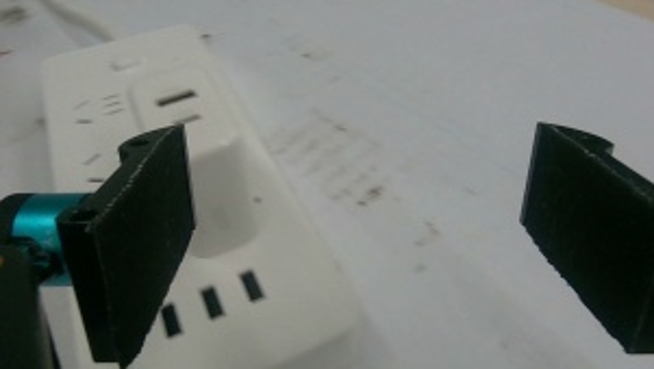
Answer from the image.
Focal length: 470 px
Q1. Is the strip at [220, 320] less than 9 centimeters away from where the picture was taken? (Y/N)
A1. N.

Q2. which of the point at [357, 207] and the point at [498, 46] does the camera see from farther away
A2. The point at [498, 46].

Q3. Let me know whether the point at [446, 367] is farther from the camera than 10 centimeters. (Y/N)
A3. Y.

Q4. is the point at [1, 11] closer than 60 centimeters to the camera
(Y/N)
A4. Y.

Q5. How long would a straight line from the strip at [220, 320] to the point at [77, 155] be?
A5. 10.7 centimeters.

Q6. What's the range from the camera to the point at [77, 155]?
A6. 20.4 centimeters.

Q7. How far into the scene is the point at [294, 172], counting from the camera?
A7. 23.6 centimeters.

